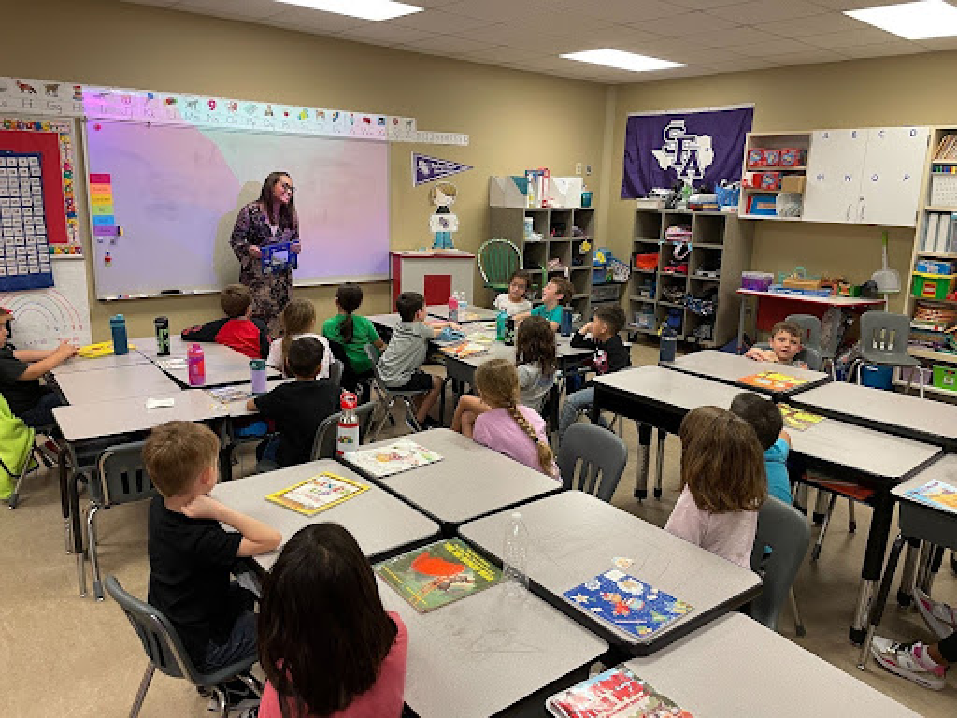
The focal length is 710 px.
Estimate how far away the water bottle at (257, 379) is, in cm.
357.2
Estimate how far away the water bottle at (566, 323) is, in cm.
522.3
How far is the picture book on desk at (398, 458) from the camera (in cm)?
271.5
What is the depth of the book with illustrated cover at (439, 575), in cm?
192.6
